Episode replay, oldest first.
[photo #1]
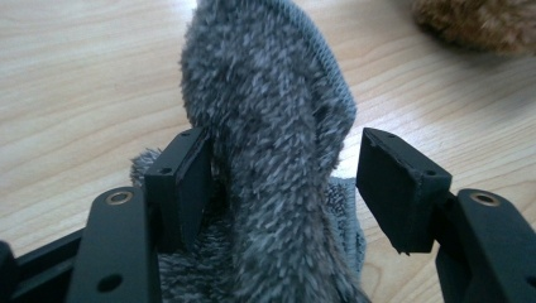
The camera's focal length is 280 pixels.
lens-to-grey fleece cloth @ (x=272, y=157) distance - 84 millimeters.
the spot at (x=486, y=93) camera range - 193 millimeters.
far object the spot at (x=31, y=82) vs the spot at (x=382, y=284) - The spot at (x=31, y=82).
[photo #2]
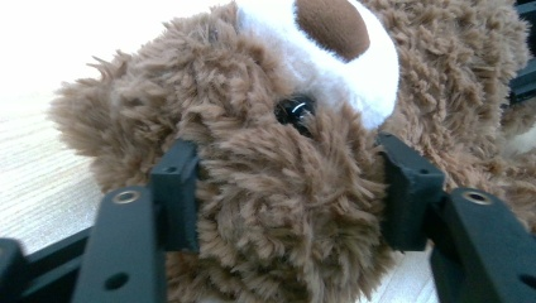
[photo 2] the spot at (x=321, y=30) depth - 93 millimeters.
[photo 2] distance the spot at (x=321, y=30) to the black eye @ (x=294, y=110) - 30 millimeters.
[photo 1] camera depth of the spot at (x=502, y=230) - 59 millimeters.
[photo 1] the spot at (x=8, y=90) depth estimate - 162 millimeters.
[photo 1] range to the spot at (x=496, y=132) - 176 millimeters.
